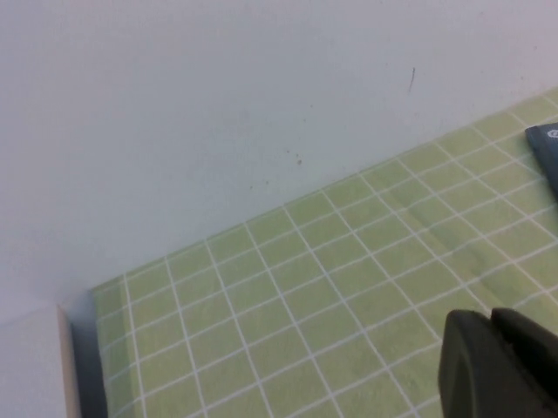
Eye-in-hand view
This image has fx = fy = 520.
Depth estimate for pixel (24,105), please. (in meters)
0.472 m
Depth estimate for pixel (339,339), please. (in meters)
0.486 m
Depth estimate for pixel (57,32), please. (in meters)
0.444 m
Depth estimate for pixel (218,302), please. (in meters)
0.563 m
